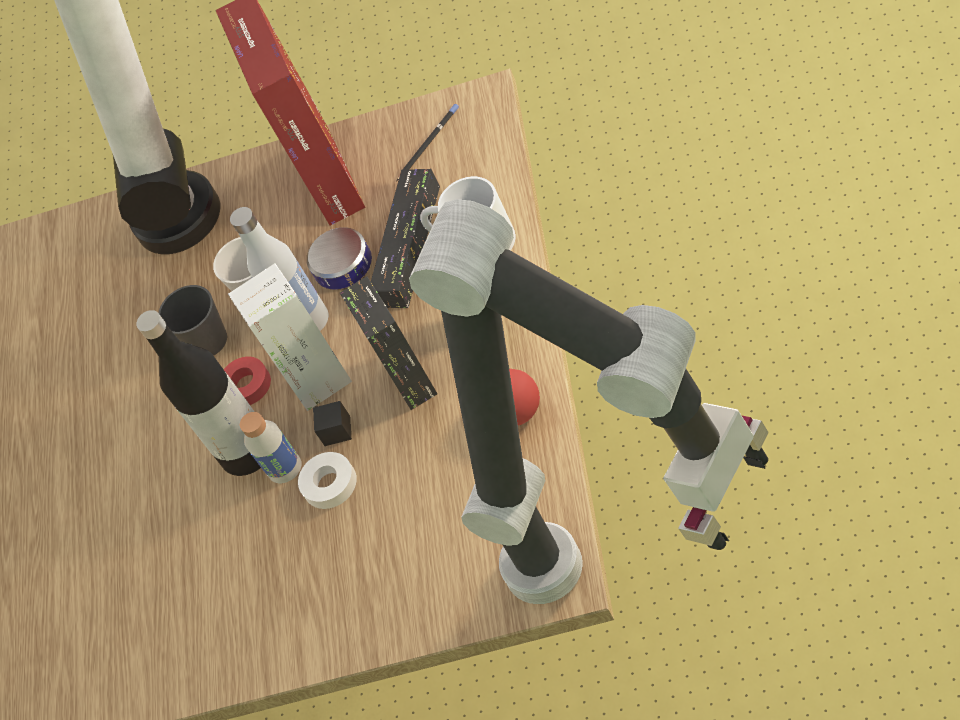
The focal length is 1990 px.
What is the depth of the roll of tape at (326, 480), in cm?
249.7
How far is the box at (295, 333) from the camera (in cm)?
249.7
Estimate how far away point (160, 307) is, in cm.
266.9
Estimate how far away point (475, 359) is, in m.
1.901
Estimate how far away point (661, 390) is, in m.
1.811
